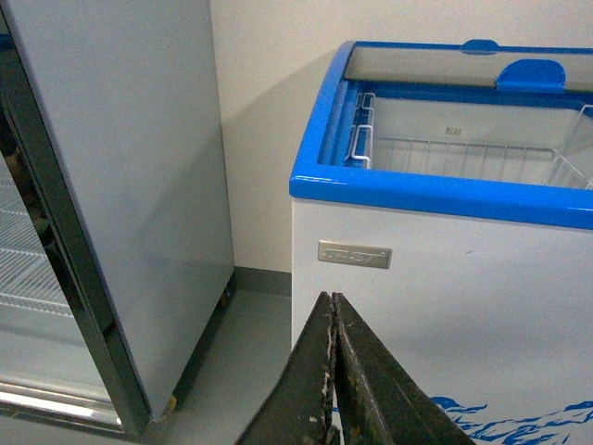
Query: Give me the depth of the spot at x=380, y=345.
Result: Roughly 78 millimetres from the viewpoint.
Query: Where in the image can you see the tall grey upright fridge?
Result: x=120, y=185
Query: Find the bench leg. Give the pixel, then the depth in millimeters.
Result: I can't see the bench leg here.
